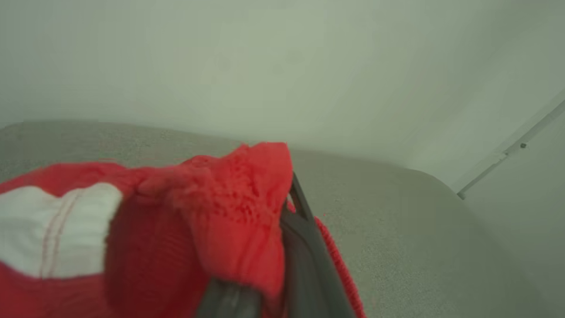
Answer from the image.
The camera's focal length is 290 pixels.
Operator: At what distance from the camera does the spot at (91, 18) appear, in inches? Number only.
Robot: 12.0
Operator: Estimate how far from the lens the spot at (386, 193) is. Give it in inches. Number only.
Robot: 19.1
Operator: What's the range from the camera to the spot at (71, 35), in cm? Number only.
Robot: 31.1
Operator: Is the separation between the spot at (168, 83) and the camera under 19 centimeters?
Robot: No.
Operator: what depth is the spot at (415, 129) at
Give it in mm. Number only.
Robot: 637
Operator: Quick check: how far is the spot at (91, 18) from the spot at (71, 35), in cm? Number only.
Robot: 3.1
